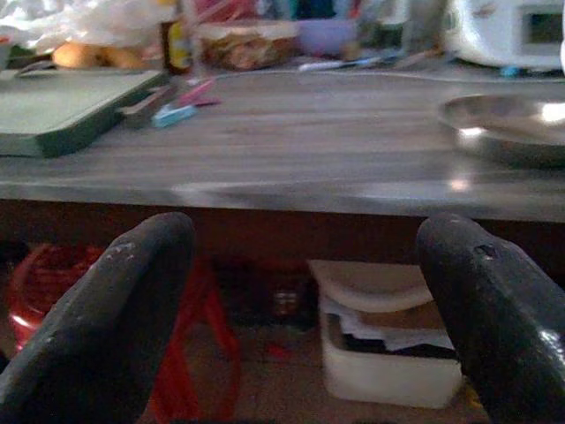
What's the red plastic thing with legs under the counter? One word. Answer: Stool
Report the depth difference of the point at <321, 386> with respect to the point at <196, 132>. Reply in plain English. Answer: Roughly 0.513 meters farther from the camera.
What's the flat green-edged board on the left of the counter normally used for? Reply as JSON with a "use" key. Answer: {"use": "cutting food on"}
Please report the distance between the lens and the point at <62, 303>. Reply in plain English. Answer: Around 0.062 meters.
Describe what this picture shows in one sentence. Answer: Two dark gripper fingers face a cluttered grey kitchen counter with a shallow metal dish on the right, and a white plastic bin and red plastic furniture on the tiled floor below.
